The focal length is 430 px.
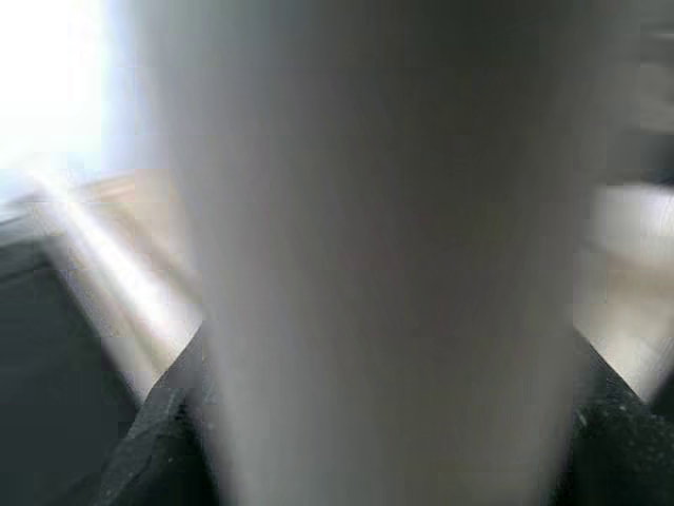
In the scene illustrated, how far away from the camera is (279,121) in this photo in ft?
0.16

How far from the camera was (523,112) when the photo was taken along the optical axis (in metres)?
0.05

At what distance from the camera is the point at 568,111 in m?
0.05

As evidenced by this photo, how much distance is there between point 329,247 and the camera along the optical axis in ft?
0.16

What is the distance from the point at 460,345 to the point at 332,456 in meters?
0.02

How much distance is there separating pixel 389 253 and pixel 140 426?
0.04 m

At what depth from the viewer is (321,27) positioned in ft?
0.15

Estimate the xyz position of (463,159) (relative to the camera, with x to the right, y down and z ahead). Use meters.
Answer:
(0.014, -0.010, 0.046)

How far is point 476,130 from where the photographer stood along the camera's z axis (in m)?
0.05

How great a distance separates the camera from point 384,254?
49 millimetres

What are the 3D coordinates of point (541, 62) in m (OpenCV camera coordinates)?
(0.021, -0.019, 0.044)

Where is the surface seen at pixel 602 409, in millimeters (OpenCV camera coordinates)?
(38, 23, 62)

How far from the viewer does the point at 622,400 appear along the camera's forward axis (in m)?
0.06

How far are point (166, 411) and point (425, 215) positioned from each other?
0.155 ft

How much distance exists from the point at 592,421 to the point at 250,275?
0.05m

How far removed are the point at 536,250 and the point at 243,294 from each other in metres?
0.04

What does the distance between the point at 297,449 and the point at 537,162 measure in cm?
4.9

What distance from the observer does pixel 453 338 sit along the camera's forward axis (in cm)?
5.3
